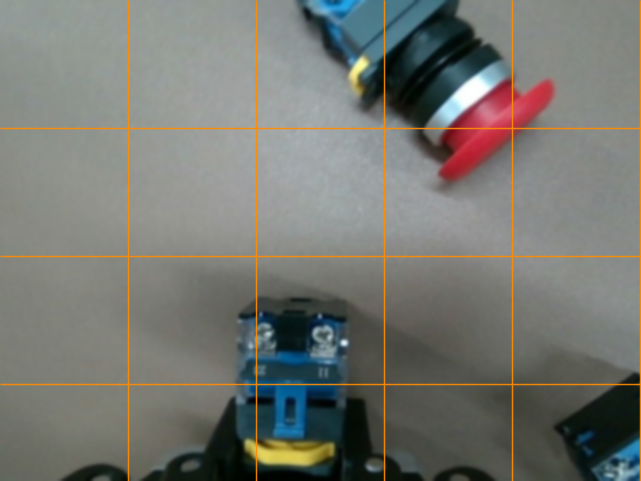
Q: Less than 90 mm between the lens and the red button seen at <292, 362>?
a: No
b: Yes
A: a: No
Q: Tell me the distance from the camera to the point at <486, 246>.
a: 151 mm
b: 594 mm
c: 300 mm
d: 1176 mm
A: a: 151 mm
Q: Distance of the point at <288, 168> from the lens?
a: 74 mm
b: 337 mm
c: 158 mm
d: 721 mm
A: c: 158 mm
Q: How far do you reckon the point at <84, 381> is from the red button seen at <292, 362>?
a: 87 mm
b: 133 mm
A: a: 87 mm
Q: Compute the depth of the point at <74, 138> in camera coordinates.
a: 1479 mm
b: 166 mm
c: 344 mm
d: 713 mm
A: b: 166 mm
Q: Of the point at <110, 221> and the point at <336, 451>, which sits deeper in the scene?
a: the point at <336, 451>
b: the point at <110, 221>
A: b: the point at <110, 221>
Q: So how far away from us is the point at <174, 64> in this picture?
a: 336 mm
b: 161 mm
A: b: 161 mm
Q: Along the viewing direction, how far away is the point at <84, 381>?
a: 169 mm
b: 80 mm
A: a: 169 mm
